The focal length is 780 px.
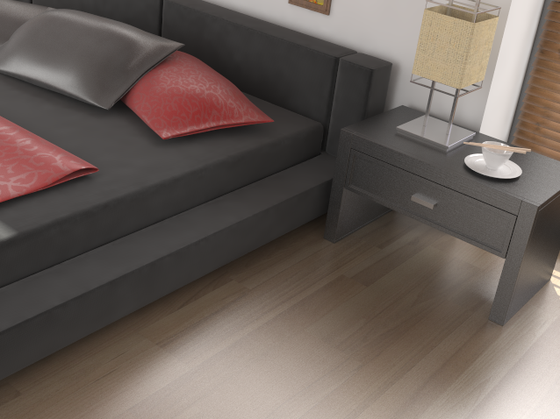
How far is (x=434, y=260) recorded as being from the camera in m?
2.72

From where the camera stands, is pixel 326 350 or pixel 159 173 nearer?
pixel 326 350

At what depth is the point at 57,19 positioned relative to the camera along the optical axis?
2972 mm

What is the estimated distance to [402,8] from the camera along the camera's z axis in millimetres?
2795

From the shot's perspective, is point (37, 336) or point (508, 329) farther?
point (508, 329)

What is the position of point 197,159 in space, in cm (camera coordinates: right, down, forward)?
(-27, -16, 250)

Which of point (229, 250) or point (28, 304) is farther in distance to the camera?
point (229, 250)

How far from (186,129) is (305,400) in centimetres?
103

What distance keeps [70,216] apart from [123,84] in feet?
2.68

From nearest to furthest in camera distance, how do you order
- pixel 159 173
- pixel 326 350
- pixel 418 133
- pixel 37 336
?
pixel 37 336 < pixel 326 350 < pixel 159 173 < pixel 418 133

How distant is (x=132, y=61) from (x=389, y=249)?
1143 millimetres

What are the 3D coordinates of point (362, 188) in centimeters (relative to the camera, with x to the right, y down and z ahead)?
(28, -7, 260)

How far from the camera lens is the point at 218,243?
2368mm

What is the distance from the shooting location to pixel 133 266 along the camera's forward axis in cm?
213

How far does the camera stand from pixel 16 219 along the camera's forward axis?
6.72 feet

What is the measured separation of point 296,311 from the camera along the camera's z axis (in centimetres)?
236

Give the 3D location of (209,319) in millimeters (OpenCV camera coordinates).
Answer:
(-205, 320, 2275)

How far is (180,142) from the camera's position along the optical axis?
103 inches

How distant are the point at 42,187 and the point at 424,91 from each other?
1414mm

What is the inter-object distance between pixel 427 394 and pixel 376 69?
1.19 m

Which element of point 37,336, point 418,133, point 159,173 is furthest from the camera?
point 418,133

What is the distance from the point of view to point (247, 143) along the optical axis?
267 centimetres

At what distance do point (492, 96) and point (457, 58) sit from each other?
396 mm
